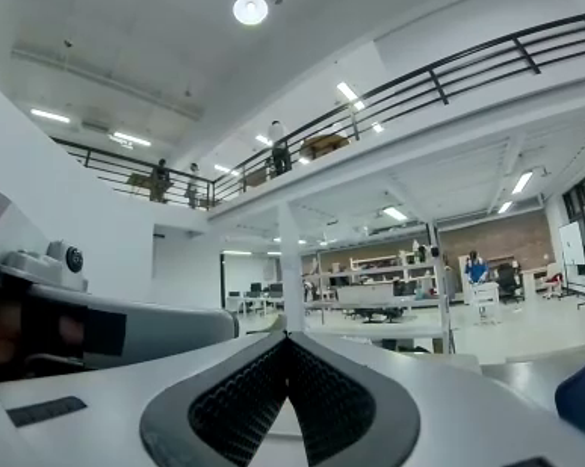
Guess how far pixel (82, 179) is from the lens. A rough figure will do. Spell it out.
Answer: Two hundred two centimetres
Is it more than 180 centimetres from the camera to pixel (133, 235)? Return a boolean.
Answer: True
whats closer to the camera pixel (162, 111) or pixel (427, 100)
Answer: Pixel (427, 100)
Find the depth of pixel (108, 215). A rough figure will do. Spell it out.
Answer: Two hundred thirty-one centimetres
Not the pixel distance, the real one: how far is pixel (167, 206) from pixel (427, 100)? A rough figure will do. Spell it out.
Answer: Four hundred ninety-five centimetres
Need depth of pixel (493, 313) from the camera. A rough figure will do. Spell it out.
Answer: Three hundred sixty-nine centimetres
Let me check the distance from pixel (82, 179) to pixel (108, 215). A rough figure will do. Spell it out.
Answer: Fifty-three centimetres
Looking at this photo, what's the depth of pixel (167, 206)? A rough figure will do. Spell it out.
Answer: Four hundred forty-one centimetres
